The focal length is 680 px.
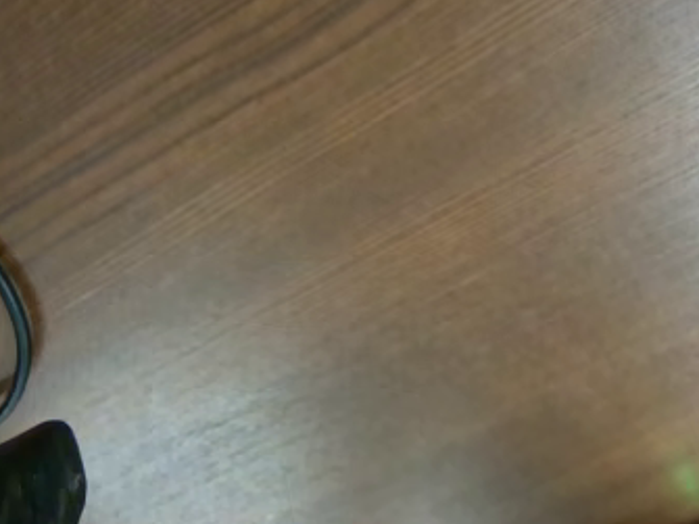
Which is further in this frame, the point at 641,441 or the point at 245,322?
the point at 641,441

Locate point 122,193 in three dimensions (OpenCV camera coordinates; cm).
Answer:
(-8.4, -2.6, 25.9)

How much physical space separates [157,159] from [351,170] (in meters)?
0.07

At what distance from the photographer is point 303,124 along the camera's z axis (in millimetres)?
239

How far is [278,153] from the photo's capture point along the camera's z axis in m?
0.25

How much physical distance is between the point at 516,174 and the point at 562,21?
0.06 meters

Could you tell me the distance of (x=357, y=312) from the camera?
11.14 inches

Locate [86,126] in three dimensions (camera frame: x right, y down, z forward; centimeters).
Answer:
(-9.2, -4.8, 24.6)

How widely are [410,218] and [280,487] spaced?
0.16 m

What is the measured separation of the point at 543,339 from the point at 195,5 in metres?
0.19

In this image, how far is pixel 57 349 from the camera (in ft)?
0.99

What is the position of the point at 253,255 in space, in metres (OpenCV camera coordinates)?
(-0.037, -0.003, 0.271)

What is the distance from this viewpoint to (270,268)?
0.898ft

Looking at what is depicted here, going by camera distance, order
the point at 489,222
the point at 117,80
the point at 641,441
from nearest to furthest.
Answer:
the point at 117,80, the point at 489,222, the point at 641,441

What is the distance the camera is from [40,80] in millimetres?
238

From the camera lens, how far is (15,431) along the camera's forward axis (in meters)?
0.33

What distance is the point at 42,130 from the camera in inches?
9.74

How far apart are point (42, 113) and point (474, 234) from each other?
6.36 inches

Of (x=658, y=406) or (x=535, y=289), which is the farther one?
(x=658, y=406)

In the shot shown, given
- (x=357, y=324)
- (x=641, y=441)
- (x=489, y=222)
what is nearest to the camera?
(x=489, y=222)

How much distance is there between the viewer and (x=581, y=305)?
0.900ft

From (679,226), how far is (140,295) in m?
0.22

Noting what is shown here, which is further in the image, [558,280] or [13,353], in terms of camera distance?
[13,353]
